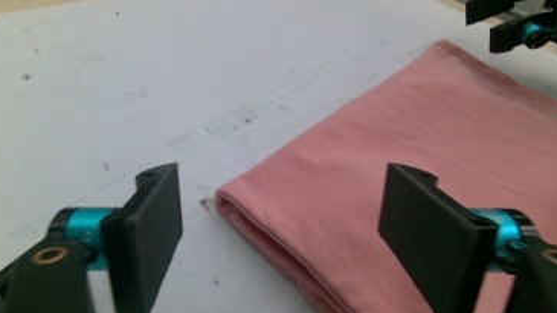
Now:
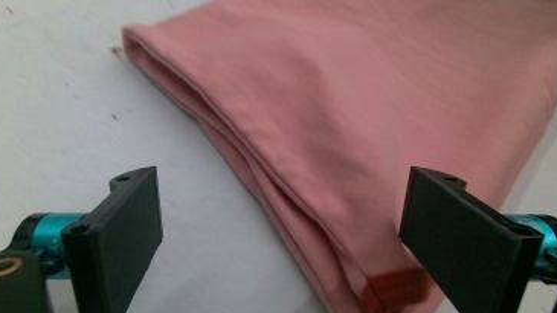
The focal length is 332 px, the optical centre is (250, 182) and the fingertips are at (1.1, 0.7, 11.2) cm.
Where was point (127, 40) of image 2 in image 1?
[220, 199]
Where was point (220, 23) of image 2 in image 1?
[299, 172]
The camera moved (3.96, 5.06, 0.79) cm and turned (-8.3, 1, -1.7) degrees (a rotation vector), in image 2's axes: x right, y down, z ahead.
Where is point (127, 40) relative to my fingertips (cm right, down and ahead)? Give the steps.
Match in image 1: (220, 199)
Lens distortion: small
Corrected for the turn = (220, 199) rotated by (8.3, -1, 1.7) degrees = (214, 150)
Shift in y = 150 - 40 = 110 px
Pixels from centre = 150 - 182 = -32 px
Depth = (focal length * move down - pixels from centre * move ahead) / shift = (332 * 5.06 - (-32) * 0.79) / 110 = (1679.92 - (-25.28)) / 110 = 1705.2 / 110 = 15.5 cm
Right of the camera = (x - centre x) * depth / focal length = (127 - 250) * 15.5 / 332 = -5.7 cm
Down from the camera = (y - centre y) * depth / focal length = (40 - 182) * 15.5 / 332 = -6.6 cm
From the fingertips = (right, down, depth) - fingertips = (-5.7, -6.6, 15.5) - (1.1, 0.7, 11.2) = (-6.8, -7.3, 4.3) cm
Between the fingers? no
